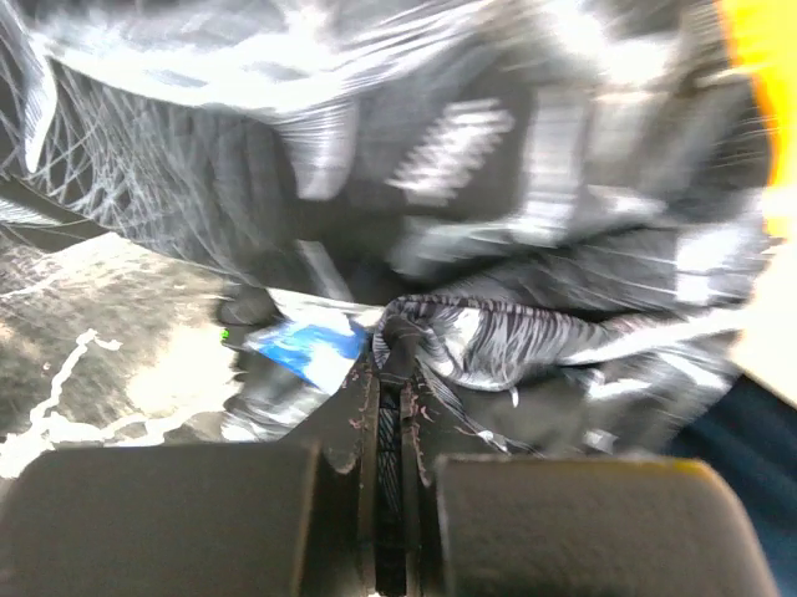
Question: Along the approach axis only, how far from the fingertips to the navy garment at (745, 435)?
A) 109 mm
B) 199 mm
C) 363 mm
D) 60 mm
Answer: D

Question: Looking at the image, is the navy garment situated on the gripper's left or right?
A) left
B) right
Answer: B

